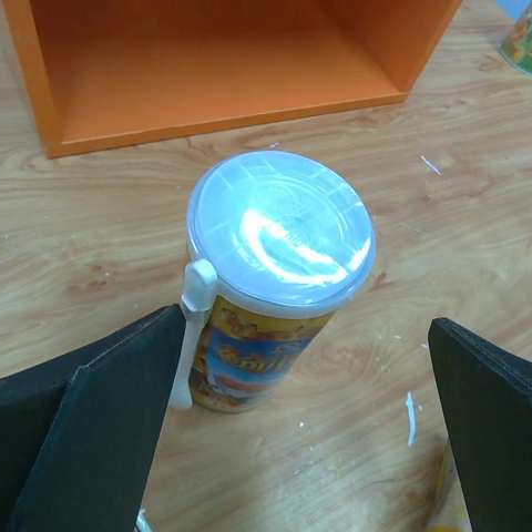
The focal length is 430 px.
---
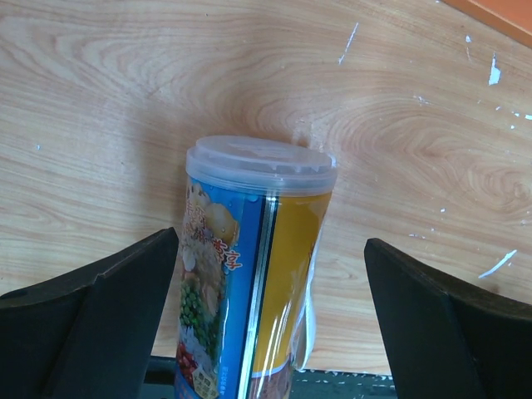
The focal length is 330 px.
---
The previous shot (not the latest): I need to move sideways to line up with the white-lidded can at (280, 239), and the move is 1 centimeter left.
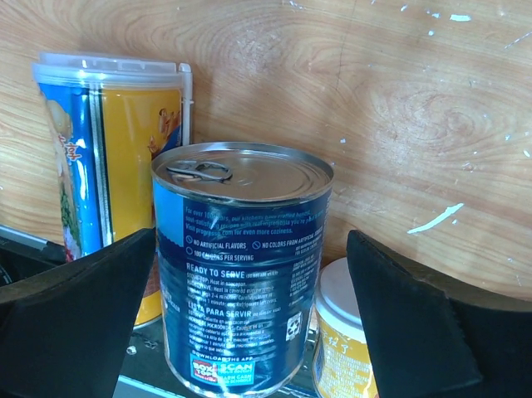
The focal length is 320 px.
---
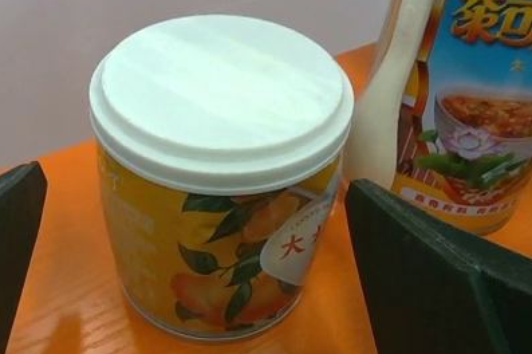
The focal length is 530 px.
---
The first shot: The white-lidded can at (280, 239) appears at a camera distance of 14 centimeters.
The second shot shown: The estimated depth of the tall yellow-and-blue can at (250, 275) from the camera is 13 centimeters.
